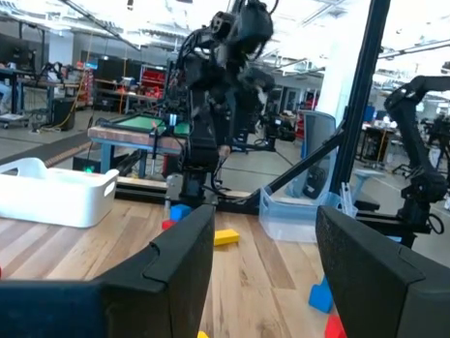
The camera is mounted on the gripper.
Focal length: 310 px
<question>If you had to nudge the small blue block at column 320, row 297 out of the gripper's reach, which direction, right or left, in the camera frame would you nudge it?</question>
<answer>right</answer>
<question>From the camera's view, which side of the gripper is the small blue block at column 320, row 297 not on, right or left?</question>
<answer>left</answer>
